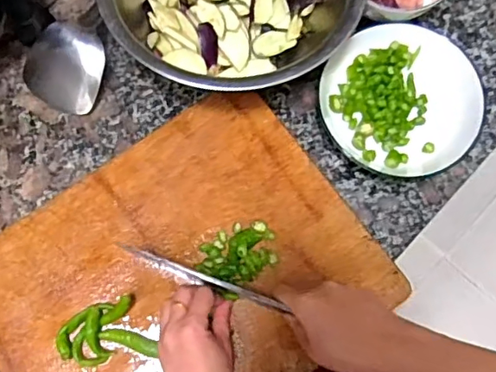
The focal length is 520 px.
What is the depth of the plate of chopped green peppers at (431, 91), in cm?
57.8
